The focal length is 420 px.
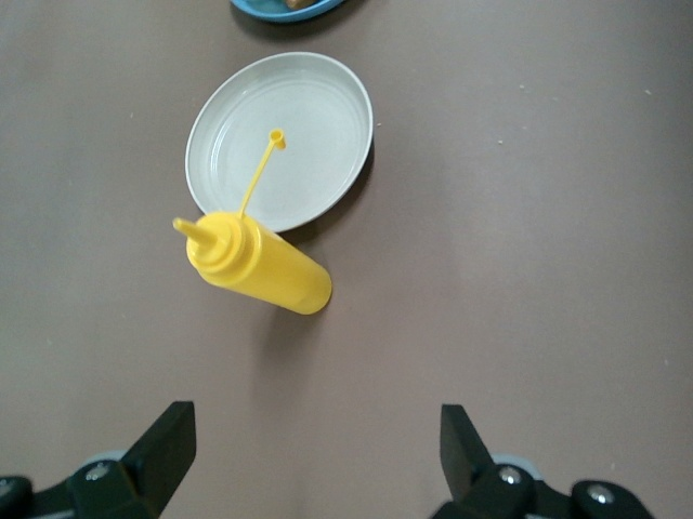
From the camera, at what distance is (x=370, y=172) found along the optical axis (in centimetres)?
39.6

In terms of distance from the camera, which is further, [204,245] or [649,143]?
[649,143]

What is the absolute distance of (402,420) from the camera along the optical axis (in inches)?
12.98

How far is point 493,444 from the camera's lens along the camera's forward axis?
308 mm

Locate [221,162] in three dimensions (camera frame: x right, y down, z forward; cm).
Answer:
(-13.4, -10.3, 43.8)

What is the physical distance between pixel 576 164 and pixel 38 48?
0.717m

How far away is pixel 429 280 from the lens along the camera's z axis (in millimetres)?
353

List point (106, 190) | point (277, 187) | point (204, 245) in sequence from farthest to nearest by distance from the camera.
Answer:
1. point (106, 190)
2. point (277, 187)
3. point (204, 245)

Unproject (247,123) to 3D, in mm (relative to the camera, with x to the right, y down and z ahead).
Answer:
(-108, -146, 444)

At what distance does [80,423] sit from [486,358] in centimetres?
39.0

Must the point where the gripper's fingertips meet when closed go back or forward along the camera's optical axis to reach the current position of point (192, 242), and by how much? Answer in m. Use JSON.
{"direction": "forward", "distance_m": 0.084}

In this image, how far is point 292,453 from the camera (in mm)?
346

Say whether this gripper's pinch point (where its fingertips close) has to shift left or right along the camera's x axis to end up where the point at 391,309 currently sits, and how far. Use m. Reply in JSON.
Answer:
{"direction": "right", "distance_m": 0.047}

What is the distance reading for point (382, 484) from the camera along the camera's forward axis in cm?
32.1

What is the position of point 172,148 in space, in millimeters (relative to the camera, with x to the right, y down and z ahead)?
(-201, -128, 474)

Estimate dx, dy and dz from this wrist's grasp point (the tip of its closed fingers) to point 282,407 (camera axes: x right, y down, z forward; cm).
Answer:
(-4.7, 6.6, 19.5)

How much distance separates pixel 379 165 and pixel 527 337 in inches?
7.83

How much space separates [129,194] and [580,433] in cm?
49.3

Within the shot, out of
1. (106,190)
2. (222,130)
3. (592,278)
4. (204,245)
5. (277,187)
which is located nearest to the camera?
(204,245)

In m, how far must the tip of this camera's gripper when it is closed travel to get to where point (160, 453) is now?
0.061

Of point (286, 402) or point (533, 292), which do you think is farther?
point (286, 402)

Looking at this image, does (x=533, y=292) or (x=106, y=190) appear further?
(x=106, y=190)

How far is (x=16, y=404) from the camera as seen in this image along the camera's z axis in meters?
0.437

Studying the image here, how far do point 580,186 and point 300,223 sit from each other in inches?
9.29

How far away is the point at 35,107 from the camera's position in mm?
561

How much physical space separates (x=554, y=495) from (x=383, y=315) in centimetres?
25.4

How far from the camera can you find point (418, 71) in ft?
1.352
